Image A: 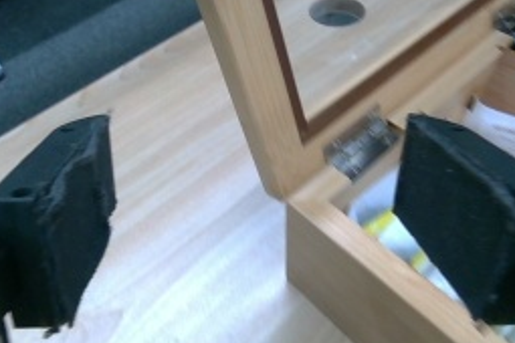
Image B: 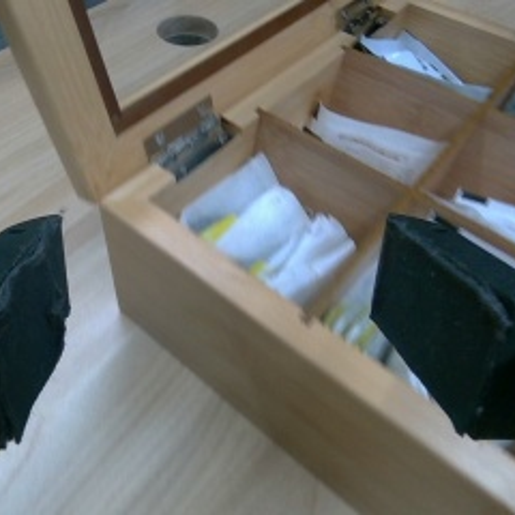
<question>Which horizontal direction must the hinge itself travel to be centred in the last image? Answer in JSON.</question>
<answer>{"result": "right"}</answer>
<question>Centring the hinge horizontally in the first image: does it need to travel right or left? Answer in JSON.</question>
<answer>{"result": "left"}</answer>
